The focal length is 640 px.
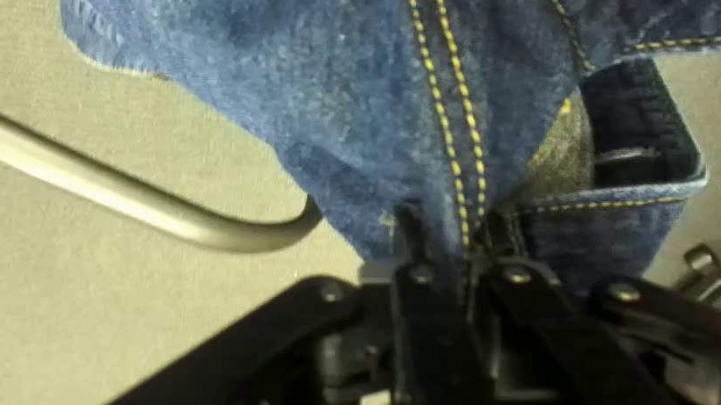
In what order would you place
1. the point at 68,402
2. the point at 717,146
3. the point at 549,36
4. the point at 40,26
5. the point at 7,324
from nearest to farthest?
the point at 549,36 → the point at 40,26 → the point at 717,146 → the point at 7,324 → the point at 68,402

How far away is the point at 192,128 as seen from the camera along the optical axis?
120.5 centimetres

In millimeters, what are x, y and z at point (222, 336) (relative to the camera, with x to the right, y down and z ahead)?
(-23, 22, 107)

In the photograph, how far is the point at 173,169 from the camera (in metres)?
1.266

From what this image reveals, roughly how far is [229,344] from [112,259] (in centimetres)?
143.2

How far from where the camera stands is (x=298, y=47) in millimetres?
150

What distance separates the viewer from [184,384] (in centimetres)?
9.6

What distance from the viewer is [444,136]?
144 millimetres

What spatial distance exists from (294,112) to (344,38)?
24mm

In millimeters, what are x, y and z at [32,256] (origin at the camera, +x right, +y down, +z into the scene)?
(-737, 121, 1407)

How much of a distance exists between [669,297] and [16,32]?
1181mm

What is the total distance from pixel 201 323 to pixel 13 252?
467 mm

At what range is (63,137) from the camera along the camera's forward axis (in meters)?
1.204

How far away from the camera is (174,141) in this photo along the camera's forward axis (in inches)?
48.19

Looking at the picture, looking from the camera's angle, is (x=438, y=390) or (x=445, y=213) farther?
(x=445, y=213)

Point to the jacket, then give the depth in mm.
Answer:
(298, 23), 147 mm

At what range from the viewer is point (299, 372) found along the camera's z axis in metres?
0.120

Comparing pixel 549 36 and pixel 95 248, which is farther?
pixel 95 248
